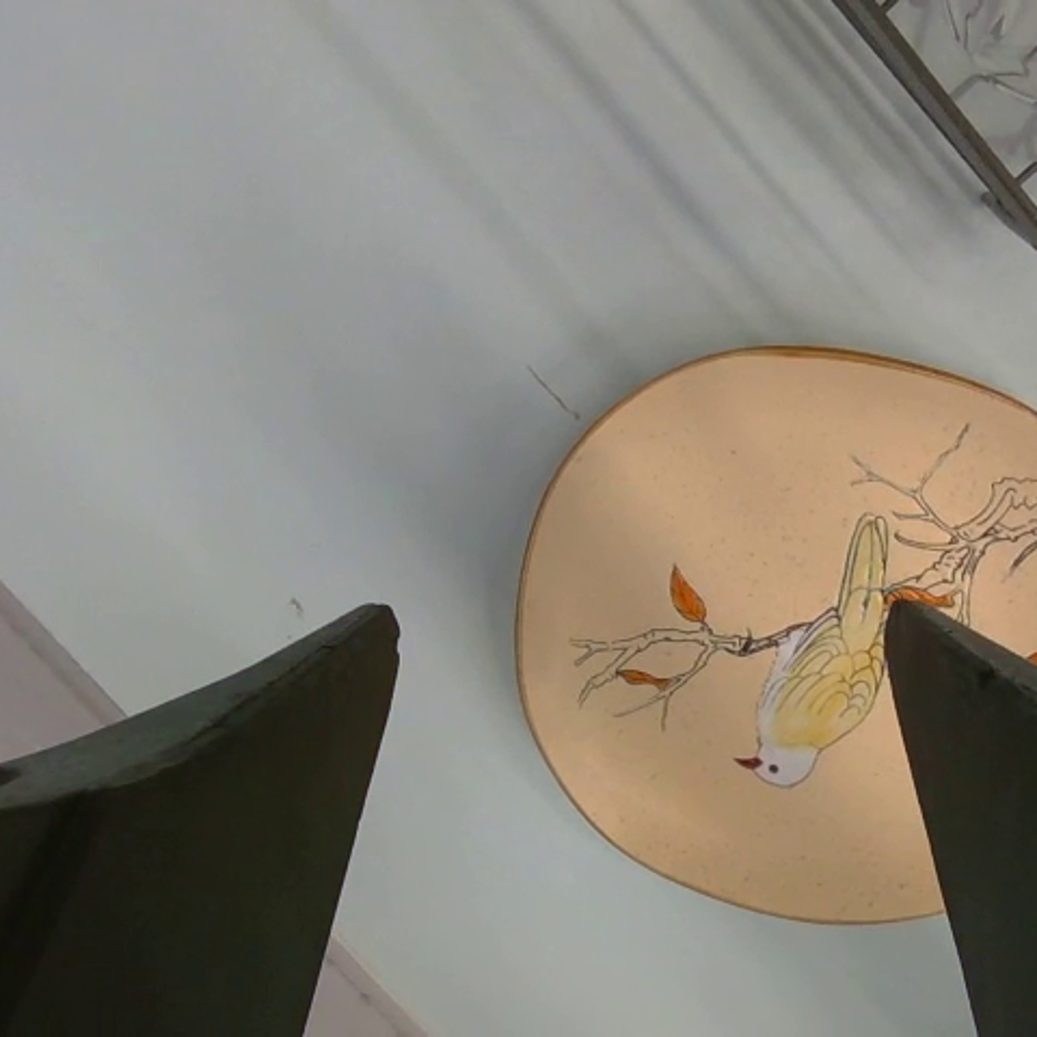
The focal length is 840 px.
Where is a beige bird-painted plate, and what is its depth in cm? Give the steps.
Pixel: (731, 534)
Endpoints: (607, 838), (1016, 402)
Apparent size = √((1016 - 607)² + (838 - 402)²) = 598 px
Physical size ≈ 20.2 cm
Distance from the camera = focal length · physical size / apparent size = 840 · 20.2 / 598 = 28.4 cm
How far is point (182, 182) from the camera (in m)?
0.302
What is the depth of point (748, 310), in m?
0.275
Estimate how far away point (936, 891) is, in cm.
28.4
